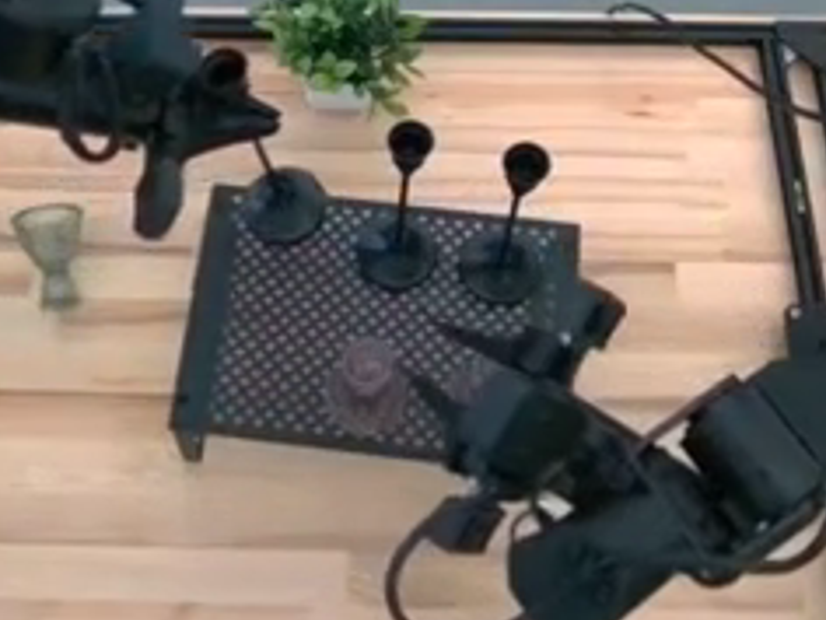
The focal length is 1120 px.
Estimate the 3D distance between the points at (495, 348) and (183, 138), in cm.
24.0
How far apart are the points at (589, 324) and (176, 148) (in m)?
0.29
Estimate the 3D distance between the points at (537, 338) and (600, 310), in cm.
4.2
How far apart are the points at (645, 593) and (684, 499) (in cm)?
5.1
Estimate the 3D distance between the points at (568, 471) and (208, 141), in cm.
32.3
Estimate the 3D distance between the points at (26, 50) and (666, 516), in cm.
43.6
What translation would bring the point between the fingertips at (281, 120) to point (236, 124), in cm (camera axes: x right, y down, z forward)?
-2.9, 0.4, -2.9
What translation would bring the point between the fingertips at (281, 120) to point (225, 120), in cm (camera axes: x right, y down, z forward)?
-3.6, 0.2, -3.3
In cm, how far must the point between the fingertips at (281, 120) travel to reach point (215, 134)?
4.9
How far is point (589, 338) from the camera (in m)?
0.65
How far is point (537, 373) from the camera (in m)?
0.66
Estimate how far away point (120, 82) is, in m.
0.69
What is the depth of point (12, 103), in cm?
69.9
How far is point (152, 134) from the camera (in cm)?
73.3
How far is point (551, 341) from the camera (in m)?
0.66
